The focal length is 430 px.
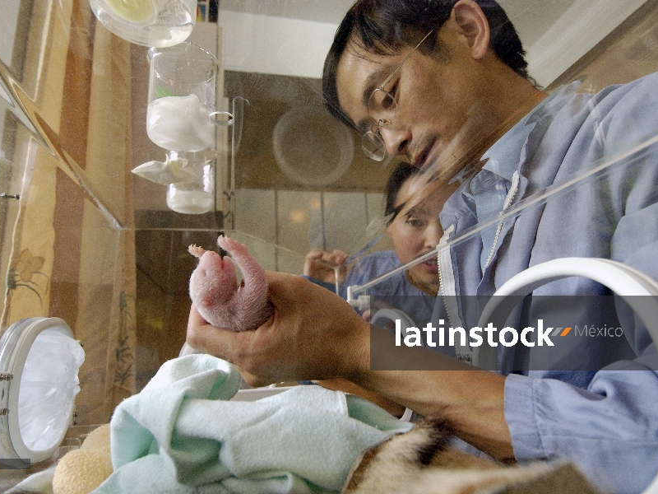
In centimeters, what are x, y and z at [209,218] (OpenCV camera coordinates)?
(-18, -4, 66)

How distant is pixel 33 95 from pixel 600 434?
75 cm

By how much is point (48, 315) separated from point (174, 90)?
0.36m

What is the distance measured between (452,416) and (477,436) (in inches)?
1.1

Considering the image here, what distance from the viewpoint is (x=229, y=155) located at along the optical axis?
27.1 inches

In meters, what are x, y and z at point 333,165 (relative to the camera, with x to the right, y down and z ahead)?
(0.01, -0.12, 0.66)

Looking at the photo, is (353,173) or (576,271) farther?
(353,173)

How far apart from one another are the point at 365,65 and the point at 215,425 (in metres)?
0.48

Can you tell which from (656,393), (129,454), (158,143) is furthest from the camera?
(158,143)

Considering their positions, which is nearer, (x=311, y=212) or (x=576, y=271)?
(x=576, y=271)

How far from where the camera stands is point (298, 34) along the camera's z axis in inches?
24.4

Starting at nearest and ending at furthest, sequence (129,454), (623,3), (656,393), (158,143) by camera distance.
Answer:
(656,393), (129,454), (623,3), (158,143)

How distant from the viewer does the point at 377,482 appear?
0.35 m

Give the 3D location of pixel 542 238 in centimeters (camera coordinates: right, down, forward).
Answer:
(25, -1, 49)

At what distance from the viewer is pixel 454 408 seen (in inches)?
16.4

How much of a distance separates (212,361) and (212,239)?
0.18m

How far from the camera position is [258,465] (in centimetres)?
36

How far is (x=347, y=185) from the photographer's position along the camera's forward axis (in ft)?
2.17

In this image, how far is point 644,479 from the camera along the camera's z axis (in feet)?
1.05

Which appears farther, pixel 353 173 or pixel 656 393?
pixel 353 173

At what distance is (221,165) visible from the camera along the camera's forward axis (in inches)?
27.3

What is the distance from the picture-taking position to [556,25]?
532 mm

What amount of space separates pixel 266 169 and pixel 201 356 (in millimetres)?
293
